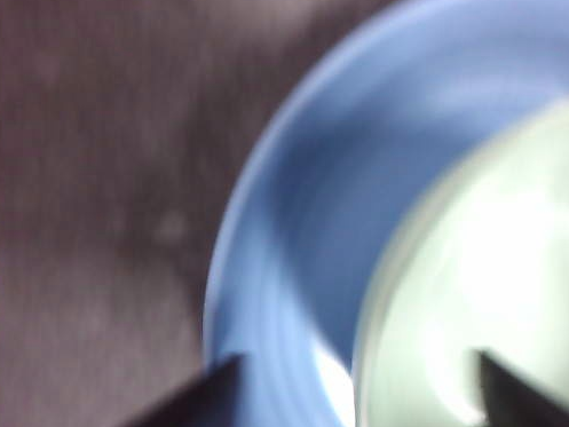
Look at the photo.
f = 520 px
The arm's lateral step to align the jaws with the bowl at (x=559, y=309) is 67 millimeters right.
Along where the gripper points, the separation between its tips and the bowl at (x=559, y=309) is 55 millimeters.
